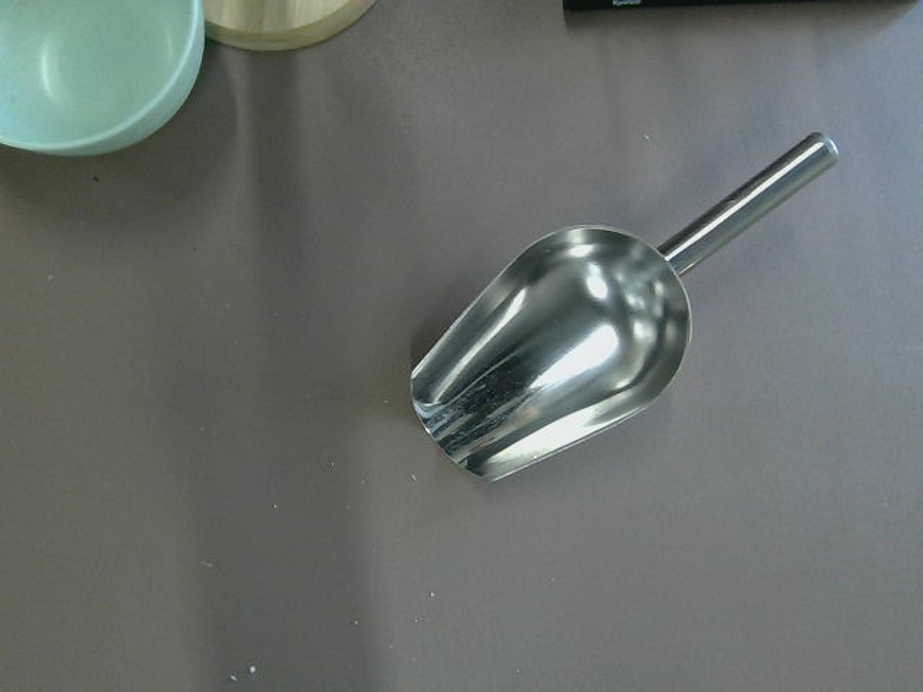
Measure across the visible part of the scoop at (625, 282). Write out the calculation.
True span ≈ 7.9 cm
Edges: (576, 228), (685, 349)
Span in pixels = sqrt((685 - 576)^2 + (349 - 228)^2) = 163 px
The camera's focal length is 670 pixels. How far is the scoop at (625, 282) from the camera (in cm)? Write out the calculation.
Distance = focal length * true span / span in pixels = 670 * 7.9 / 163 = 32.5 cm
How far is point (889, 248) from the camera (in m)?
0.366
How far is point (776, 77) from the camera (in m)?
0.368
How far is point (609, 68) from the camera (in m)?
0.367
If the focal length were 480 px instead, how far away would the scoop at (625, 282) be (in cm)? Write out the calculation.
Distance = focal length * true span / span in pixels = 480 * 7.9 / 163 = 23.3 cm
